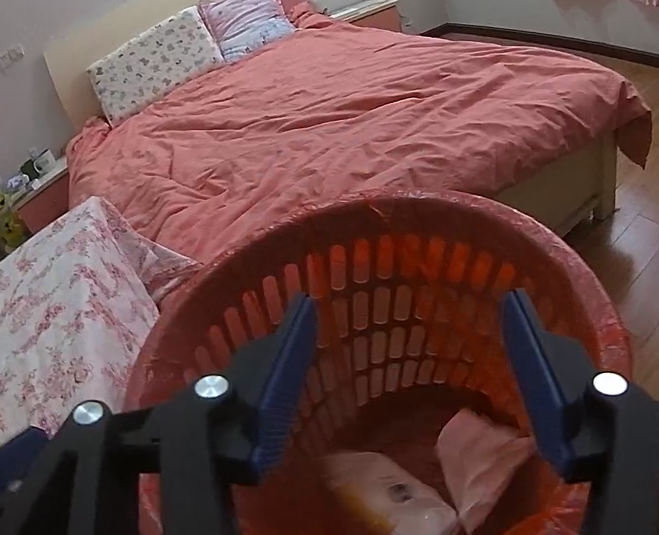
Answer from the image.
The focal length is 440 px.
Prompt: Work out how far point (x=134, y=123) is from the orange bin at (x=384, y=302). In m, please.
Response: Around 1.80 metres, point to point.

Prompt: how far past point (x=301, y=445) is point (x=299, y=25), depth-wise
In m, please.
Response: I'd say 1.70 metres.

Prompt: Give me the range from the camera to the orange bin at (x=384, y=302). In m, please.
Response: Maybe 0.36 metres.

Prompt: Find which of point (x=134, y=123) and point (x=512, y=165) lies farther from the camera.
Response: Point (x=134, y=123) is the more distant one.

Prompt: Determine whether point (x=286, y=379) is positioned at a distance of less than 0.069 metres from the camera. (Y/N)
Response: N

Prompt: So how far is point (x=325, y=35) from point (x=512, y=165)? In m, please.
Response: Roughly 1.43 metres.

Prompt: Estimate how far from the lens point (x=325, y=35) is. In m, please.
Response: Around 1.81 metres.

